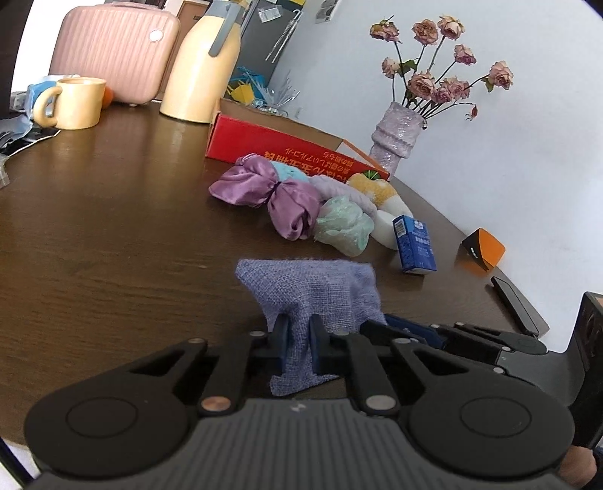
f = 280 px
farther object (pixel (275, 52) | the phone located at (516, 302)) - Pixel (275, 52)
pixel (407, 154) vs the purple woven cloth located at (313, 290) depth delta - 646 mm
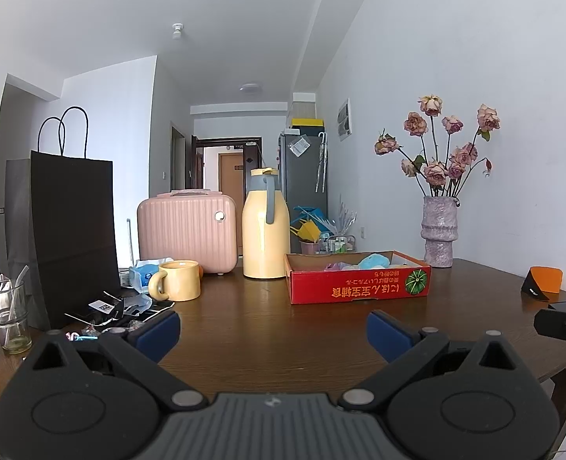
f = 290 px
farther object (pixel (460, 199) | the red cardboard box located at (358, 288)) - Pixel (460, 199)
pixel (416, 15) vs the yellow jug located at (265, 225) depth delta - 323 mm
